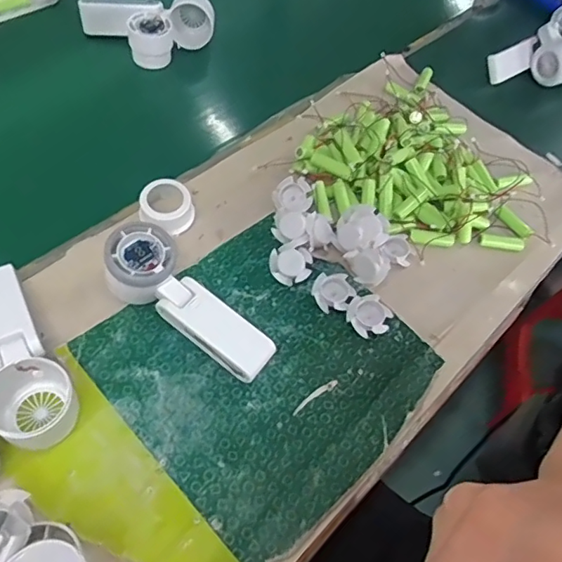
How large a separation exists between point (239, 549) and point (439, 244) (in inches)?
13.86

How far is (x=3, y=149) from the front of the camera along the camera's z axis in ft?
2.422

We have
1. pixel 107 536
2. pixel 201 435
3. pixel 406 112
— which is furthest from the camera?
pixel 406 112

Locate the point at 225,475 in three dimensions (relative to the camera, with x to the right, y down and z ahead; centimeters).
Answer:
(-4.3, 15.1, 41.4)

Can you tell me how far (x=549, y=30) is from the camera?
2.476 feet

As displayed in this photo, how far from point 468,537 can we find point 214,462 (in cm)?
27.1

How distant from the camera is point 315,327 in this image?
498mm

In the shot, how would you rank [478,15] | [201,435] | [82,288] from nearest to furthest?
[201,435] < [82,288] < [478,15]

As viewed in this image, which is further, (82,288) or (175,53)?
(175,53)

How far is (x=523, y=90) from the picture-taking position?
0.747 meters

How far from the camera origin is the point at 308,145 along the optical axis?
599 mm

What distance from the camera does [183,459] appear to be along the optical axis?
0.418 meters

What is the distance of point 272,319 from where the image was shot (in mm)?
499

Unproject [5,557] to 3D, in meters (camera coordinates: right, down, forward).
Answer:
(-0.161, 0.162, 0.313)

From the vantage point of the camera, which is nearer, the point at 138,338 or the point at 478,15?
the point at 138,338

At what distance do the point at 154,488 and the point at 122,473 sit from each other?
0.027m

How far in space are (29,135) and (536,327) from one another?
1.085m

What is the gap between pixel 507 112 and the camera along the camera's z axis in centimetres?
74.9

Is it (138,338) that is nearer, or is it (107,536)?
(107,536)

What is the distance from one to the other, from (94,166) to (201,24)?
24.5 centimetres

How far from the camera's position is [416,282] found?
54.5cm

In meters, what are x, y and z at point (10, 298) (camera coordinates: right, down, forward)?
(-0.220, 0.015, 0.435)

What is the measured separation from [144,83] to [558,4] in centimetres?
64.4
